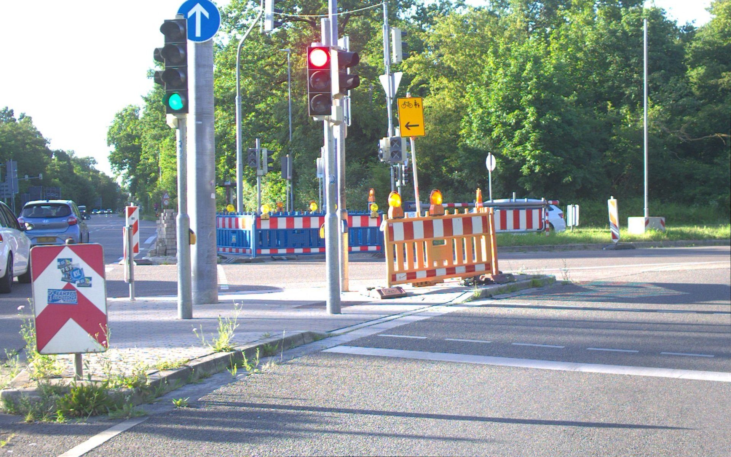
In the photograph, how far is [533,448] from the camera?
313 inches

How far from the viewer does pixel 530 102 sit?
64.9 metres

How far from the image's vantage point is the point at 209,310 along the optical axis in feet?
54.1

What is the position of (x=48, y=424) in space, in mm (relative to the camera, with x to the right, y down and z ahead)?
(-2070, 1310, 8589)

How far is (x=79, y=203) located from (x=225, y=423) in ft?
83.8

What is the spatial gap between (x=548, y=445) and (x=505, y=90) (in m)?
56.1

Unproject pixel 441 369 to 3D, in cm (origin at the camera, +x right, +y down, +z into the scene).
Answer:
(66, 123, 1103)

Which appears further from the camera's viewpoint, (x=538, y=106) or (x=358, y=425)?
(x=538, y=106)

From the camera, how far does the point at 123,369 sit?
33.2ft

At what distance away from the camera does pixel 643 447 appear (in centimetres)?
797

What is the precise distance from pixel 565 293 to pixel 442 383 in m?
8.99

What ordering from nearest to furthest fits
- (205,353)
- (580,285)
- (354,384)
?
(354,384) < (205,353) < (580,285)

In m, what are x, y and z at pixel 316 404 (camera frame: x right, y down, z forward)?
(-0.32, 1.27, 9.21)

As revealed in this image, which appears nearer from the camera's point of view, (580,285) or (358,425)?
(358,425)

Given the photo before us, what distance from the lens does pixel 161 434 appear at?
8128 mm

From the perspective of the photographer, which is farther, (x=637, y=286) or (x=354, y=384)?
(x=637, y=286)

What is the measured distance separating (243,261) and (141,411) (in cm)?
2034

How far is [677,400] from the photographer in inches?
383

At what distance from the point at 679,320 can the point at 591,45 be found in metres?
58.8

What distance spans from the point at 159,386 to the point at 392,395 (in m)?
1.73

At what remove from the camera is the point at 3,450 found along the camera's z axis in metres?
7.59

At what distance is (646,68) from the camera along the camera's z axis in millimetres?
71934

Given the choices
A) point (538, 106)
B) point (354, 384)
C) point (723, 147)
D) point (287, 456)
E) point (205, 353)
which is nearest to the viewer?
point (287, 456)
